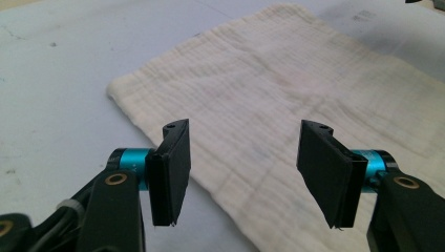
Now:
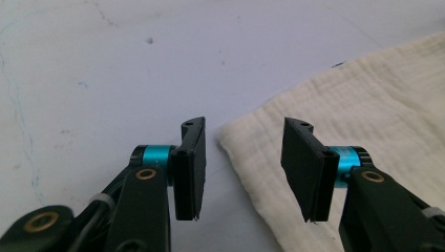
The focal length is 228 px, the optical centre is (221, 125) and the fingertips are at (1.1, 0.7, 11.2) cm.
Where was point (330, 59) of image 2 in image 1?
[190, 32]
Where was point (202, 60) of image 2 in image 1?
[95, 50]
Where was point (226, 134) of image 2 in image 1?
[111, 87]
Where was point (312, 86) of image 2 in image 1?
[176, 51]
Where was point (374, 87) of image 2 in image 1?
[223, 44]
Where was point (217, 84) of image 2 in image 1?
[107, 62]
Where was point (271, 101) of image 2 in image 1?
[145, 64]
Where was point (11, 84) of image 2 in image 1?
out of view
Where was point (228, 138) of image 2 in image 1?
[112, 89]
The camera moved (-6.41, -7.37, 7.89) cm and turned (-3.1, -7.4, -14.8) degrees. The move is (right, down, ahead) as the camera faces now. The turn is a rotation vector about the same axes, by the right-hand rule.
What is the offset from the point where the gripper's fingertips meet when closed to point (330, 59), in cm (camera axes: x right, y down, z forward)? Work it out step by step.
Match in image 1: (190, 32)
Lens distortion: small
Without the rotation = (190, 32) rotated by (3.1, 7.4, 14.8) degrees = (246, 16)
Parallax in x = 246 - 330 = -84 px
Pixels from centre = 246 - 221 = 25 px
Depth = (focal length · move right - pixels from centre · move ahead) / parallax = (228 · (-6.41) - 25 · 7.89) / (-84) = (-1461.48 - 197.25) / (-84) = -1658.73 / (-84) = 19.7 cm
Right of the camera = (x - centre x) · depth / focal length = (330 - 221) · 19.7 / 228 = 9.4 cm
Down from the camera = (y - centre y) · depth / focal length = (59 - 125) · 19.7 / 228 = -5.7 cm
From the fingertips = (right, down, depth) - fingertips = (9.4, -5.7, 19.7) - (1.1, 0.7, 11.2) = (8.3, -6.4, 8.5) cm
Is that point where the fingertips would close? no
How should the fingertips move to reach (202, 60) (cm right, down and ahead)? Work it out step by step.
Match in image 1: (95, 50)
Lens distortion: small
Without the rotation = (95, 50) rotated by (3.1, 7.4, 14.8) degrees = (152, 15)
Parallax in x = 152 - 202 = -50 px
Pixels from centre = 152 - 221 = -69 px
Depth = (focal length · move right - pixels from centre · move ahead) / parallax = (228 · (-6.41) - (-69) · 7.89) / (-50) = (-1461.48 - (-544.41)) / (-50) = -917.07 / (-50) = 18.3 cm
Right of the camera = (x - centre x) · depth / focal length = (202 - 221) · 18.3 / 228 = -1.5 cm
Down from the camera = (y - centre y) · depth / focal length = (60 - 125) · 18.3 / 228 = -5.2 cm
From the fingertips = (right, down, depth) - fingertips = (-1.5, -5.2, 18.3) - (1.1, 0.7, 11.2) = (-2.6, -5.9, 7.1) cm
Is that point where the fingertips would close? no
